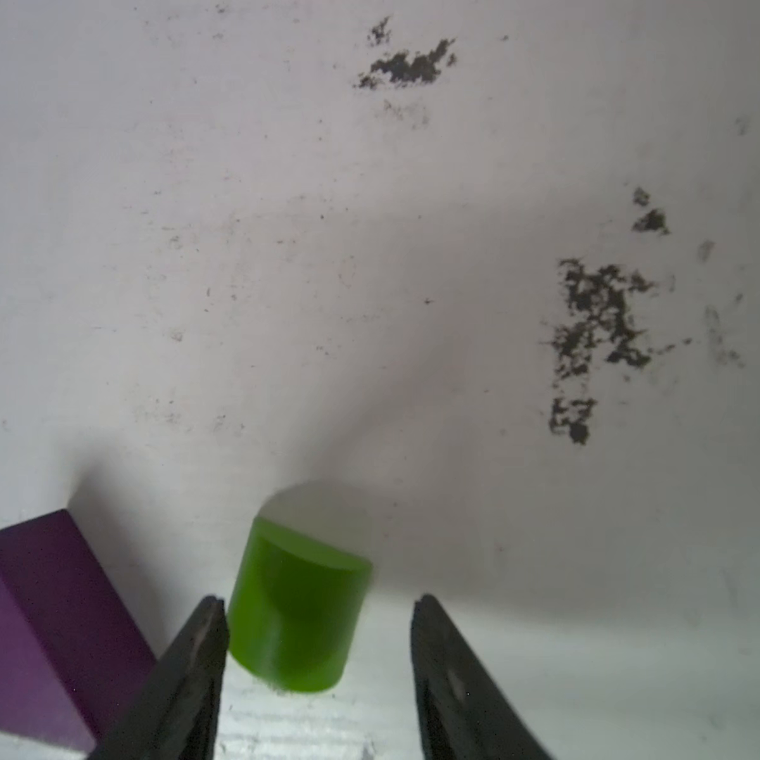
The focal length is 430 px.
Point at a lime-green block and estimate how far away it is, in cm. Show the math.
Pixel: (296, 633)
Opposite edges: (233, 591), (354, 628)
Span in pixels = √((354 − 233)² + (628 − 591)²) = 127 px
True span ≈ 3.3 cm
Distance from the camera = focal length × true span ÷ span in pixels = 430 × 3.3 ÷ 127 = 11.2 cm
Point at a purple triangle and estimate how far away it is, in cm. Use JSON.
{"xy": [41, 612], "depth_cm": 10.5}
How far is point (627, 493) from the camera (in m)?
0.115
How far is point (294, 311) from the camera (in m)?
0.129
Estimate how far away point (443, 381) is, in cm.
12.3
